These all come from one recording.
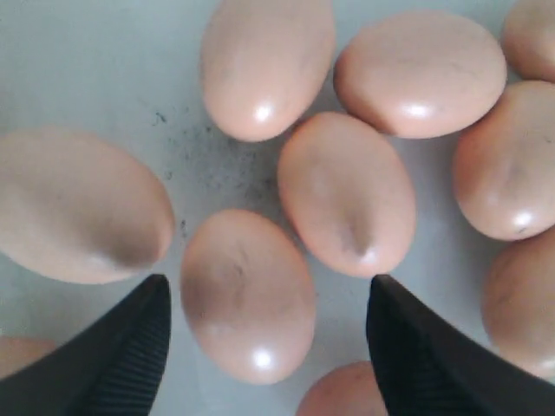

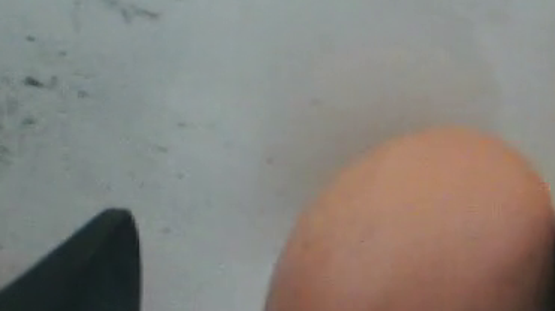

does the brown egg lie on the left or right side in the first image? right
